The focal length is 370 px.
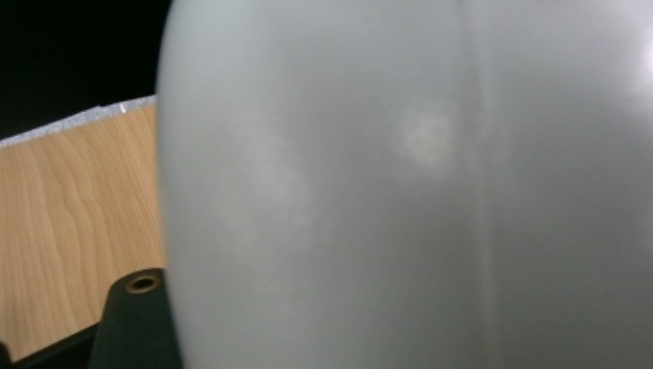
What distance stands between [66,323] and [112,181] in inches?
6.02

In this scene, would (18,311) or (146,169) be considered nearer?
(18,311)

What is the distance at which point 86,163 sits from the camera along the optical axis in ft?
1.328

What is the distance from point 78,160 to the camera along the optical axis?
407 millimetres

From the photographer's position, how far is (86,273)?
0.318m

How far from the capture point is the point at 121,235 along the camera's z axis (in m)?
0.344

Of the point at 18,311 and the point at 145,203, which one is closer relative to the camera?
the point at 18,311

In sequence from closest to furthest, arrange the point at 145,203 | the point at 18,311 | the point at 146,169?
the point at 18,311 < the point at 145,203 < the point at 146,169

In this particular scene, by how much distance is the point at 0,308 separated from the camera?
0.295 m

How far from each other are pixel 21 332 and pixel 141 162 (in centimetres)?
19.1

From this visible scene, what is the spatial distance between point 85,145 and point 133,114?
6.8 cm

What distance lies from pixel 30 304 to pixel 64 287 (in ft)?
0.086

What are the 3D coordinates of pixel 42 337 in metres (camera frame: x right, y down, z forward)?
(-0.220, 0.118, 0.281)

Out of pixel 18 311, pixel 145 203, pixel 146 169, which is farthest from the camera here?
pixel 146 169

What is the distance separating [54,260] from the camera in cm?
32.5

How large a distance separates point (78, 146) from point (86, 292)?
0.644ft

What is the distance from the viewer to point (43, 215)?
357 millimetres

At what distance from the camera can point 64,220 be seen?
1.161ft

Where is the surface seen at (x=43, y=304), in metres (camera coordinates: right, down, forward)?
(-0.231, 0.099, 0.298)

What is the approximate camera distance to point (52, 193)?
37.6cm

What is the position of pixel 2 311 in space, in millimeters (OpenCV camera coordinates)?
(-261, 103, 294)

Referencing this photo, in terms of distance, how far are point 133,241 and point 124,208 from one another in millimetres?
43
